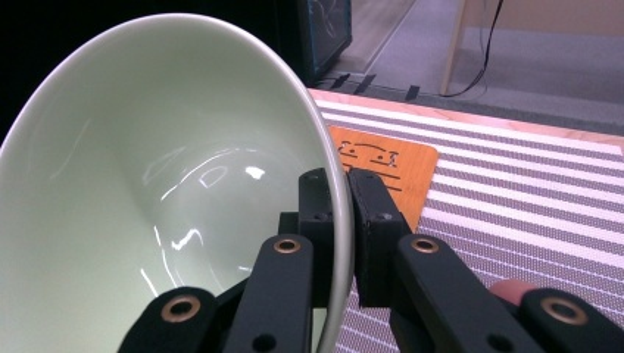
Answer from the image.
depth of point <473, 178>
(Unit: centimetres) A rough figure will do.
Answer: Close to 30 cm.
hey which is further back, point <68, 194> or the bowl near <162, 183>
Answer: The farther one is the bowl near <162, 183>.
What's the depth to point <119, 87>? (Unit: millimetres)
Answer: The camera is 138 mm from point <119, 87>.
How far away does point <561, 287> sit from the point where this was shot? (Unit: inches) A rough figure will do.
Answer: It's roughly 9 in from the lens.
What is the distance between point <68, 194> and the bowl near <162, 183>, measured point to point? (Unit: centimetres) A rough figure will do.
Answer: 4 cm
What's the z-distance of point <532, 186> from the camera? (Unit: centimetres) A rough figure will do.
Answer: Around 29 cm.
